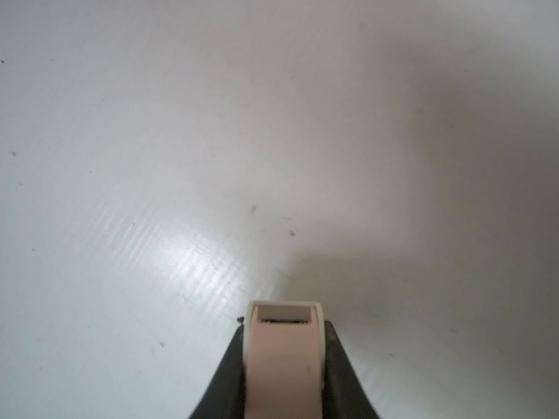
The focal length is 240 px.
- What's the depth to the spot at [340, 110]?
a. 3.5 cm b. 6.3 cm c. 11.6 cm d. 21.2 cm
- c
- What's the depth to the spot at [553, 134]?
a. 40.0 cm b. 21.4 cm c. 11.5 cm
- c
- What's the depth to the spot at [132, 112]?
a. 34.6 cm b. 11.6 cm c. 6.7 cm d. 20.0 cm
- b
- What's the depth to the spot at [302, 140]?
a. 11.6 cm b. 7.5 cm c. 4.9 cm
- a
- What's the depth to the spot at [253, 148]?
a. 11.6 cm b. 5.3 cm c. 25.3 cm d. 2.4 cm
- a
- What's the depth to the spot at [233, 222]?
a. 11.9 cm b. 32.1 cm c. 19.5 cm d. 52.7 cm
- a
